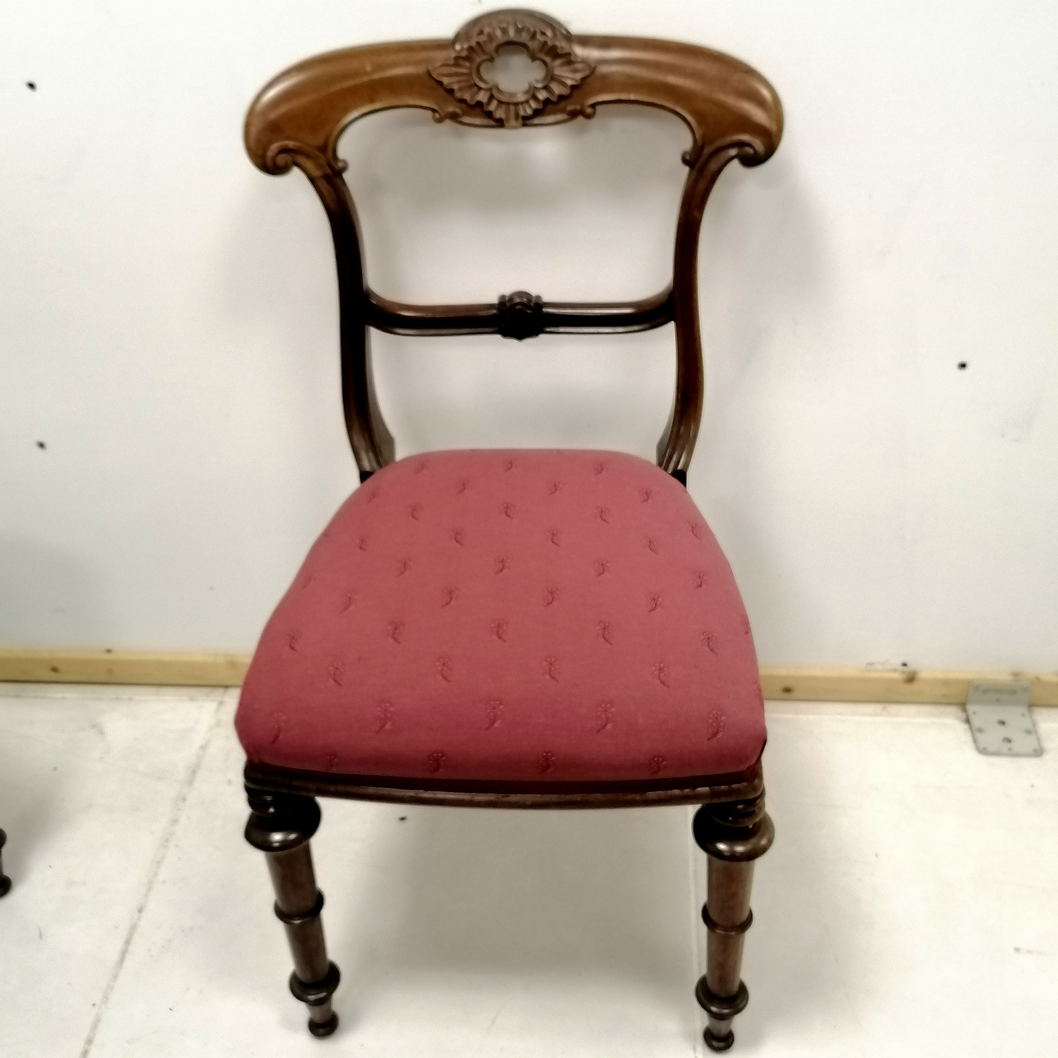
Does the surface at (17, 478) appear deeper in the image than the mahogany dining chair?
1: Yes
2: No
1
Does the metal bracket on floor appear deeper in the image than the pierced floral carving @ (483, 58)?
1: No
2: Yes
2
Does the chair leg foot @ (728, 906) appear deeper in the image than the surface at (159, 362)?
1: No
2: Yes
1
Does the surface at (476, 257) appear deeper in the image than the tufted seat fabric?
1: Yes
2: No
1
